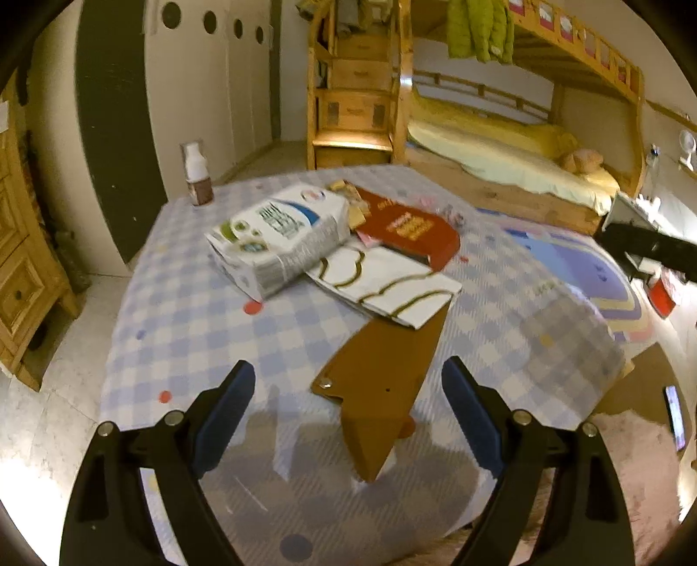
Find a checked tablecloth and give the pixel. (183, 304)
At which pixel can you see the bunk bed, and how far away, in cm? (501, 130), 171.6 centimetres
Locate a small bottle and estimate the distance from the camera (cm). (196, 178), 28.6 centimetres
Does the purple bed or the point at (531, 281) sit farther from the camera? no purple bed in view
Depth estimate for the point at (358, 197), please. 28.6 centimetres
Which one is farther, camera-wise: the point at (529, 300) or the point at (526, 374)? the point at (529, 300)
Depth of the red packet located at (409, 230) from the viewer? 23.6 centimetres
